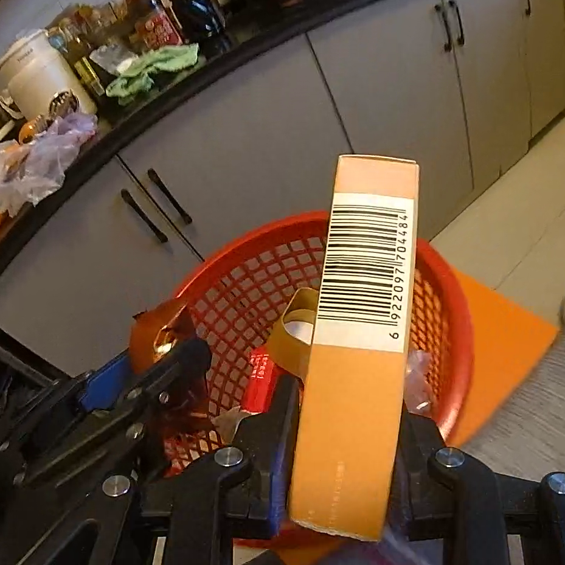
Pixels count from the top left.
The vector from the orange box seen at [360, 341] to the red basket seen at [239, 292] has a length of 20.9 centimeters.
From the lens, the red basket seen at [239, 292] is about 28.1 centimeters away.
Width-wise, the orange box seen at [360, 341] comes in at 2.3 centimeters.
